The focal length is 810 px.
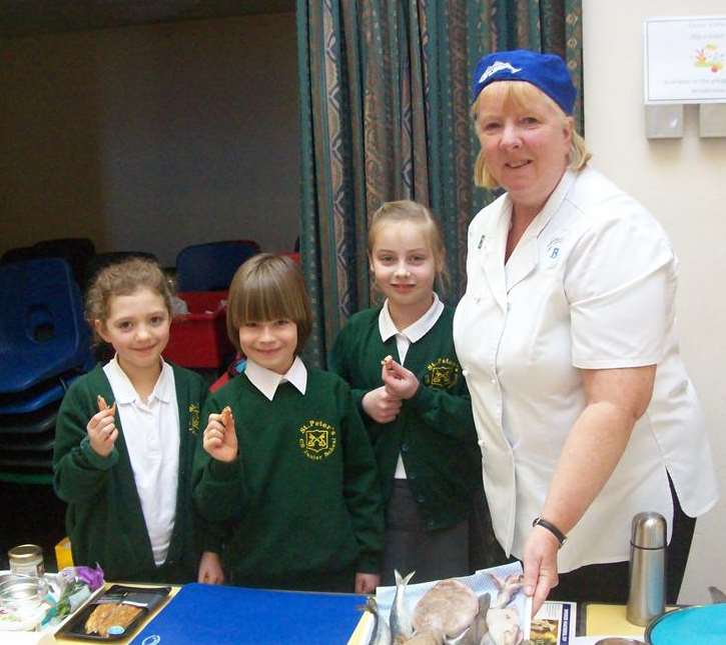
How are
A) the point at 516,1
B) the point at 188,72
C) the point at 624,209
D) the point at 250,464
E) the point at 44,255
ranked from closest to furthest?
the point at 624,209 < the point at 250,464 < the point at 516,1 < the point at 44,255 < the point at 188,72

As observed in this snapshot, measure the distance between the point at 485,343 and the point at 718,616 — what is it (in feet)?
1.74

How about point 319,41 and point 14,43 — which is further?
point 14,43

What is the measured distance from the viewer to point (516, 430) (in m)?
1.37

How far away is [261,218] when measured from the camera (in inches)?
220

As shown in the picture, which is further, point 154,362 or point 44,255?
point 44,255

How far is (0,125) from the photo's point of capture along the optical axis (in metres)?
5.91

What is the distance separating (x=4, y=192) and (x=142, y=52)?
1.49 meters

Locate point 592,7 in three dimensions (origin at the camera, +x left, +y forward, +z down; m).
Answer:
(-0.53, 1.86, -0.73)

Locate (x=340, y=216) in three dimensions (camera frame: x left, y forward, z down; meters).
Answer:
(0.06, 2.11, -0.28)

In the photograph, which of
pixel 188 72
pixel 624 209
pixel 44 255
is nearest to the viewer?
pixel 624 209

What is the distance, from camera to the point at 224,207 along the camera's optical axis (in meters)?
5.64

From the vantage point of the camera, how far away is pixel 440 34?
2.00 metres

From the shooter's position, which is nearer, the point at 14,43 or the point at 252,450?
the point at 252,450

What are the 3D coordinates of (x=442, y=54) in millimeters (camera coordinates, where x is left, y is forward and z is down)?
(-196, 2000, -666)

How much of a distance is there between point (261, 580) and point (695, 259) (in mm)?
1218

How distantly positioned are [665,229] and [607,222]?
2.53 feet

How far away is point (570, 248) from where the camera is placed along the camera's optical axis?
1239 millimetres

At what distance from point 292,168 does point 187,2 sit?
1.24 meters

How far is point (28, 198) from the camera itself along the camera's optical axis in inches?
234

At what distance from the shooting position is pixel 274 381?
162 centimetres

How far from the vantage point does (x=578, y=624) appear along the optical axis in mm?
1206

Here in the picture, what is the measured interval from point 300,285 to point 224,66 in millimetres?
4276
